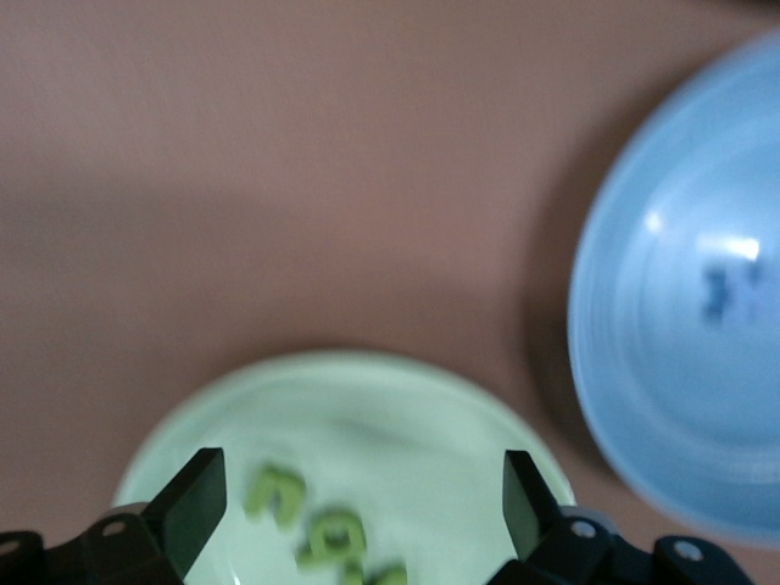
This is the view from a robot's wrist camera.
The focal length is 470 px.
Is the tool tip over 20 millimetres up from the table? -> Yes.
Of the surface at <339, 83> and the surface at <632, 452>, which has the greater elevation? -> The surface at <632, 452>.
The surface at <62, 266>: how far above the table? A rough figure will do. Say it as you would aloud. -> Zero millimetres.
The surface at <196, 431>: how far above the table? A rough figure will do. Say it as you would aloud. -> Eighteen millimetres.
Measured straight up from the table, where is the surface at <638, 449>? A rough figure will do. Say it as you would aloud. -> Twenty millimetres.
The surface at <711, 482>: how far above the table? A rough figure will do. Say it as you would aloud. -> Seventeen millimetres.
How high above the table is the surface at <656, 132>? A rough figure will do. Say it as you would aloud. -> Twenty-two millimetres.
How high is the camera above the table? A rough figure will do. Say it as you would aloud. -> One hundred ninety-five millimetres.
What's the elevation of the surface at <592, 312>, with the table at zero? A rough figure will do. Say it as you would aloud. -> Seventeen millimetres.
